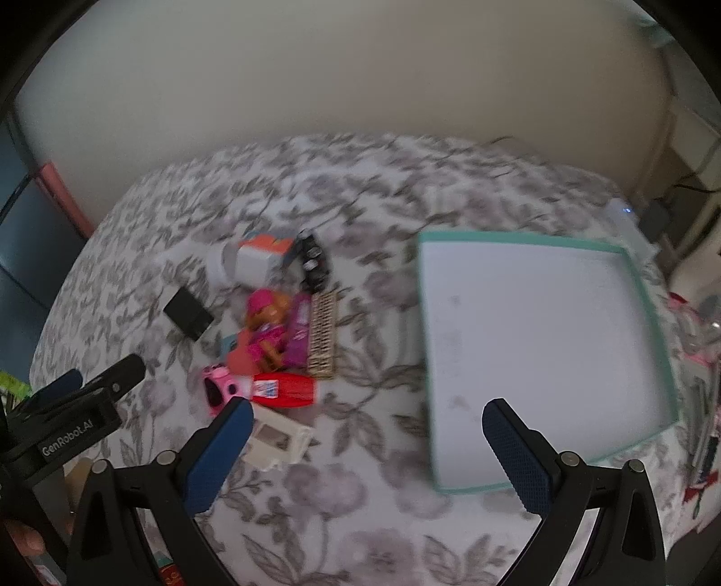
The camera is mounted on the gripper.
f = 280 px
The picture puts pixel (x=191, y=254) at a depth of 33.4 cm.
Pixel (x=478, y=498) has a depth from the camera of 17.2 cm.
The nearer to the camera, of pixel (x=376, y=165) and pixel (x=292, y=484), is pixel (x=292, y=484).
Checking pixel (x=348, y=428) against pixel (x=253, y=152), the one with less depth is pixel (x=348, y=428).
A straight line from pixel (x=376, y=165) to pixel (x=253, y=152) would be 28.4 cm long.
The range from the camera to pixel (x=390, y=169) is 37.1 cm.
